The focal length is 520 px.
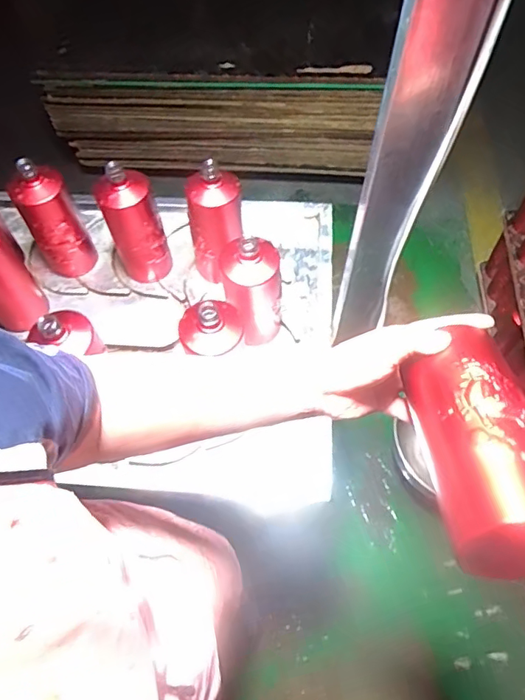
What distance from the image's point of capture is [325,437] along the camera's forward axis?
0.742m

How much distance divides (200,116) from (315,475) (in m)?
1.313

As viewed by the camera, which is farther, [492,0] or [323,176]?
[323,176]

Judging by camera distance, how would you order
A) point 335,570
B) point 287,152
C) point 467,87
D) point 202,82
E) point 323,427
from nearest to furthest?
1. point 467,87
2. point 323,427
3. point 335,570
4. point 202,82
5. point 287,152

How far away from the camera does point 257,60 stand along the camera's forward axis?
1.749m

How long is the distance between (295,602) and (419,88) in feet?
4.030

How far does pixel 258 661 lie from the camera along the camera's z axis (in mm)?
1227

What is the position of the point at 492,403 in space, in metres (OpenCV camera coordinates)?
(0.160, 0.037, 0.358)

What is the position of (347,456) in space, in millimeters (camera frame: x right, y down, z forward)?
(238, 297, 1446)

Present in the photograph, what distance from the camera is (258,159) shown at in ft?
5.768

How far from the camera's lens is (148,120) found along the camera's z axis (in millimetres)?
1663

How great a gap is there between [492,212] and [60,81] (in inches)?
61.51

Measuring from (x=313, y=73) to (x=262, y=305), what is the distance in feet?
3.623

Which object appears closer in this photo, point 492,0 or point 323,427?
point 492,0

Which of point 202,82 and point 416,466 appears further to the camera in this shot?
point 202,82

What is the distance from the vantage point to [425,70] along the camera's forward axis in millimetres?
419

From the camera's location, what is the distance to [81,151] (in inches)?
69.11

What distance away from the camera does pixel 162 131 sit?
66.89 inches

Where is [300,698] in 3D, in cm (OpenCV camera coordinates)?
(8.7, 79.7, 119.1)

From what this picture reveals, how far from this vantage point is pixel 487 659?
4.335 ft

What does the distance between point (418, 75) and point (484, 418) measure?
0.280 metres

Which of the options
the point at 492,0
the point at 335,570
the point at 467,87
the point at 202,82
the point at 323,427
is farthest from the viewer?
the point at 202,82

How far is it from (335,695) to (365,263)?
1052 mm
